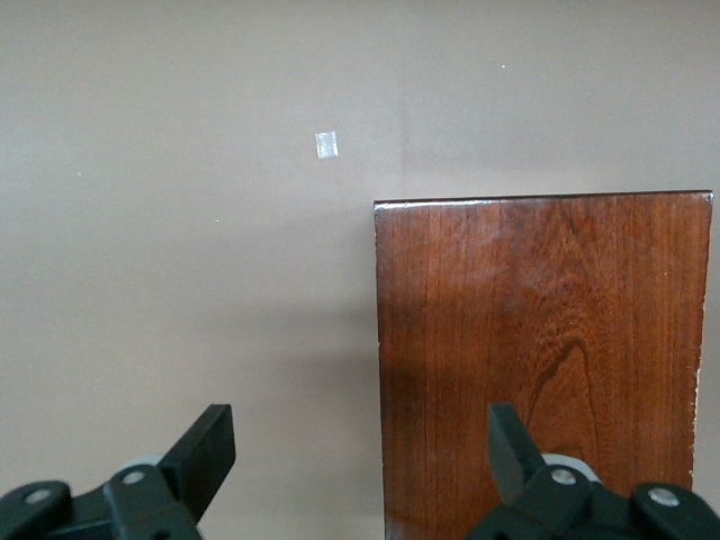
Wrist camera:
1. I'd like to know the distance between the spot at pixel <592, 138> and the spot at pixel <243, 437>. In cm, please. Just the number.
58.2
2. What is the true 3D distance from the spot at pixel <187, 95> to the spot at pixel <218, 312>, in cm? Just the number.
27.1
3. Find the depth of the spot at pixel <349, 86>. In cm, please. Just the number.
52.0
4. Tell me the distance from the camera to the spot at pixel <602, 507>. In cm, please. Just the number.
9.9
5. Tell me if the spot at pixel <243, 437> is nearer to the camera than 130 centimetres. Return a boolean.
true
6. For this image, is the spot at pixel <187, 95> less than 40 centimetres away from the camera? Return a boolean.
false
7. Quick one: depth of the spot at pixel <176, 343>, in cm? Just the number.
57.2
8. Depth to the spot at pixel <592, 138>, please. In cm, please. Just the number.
51.8
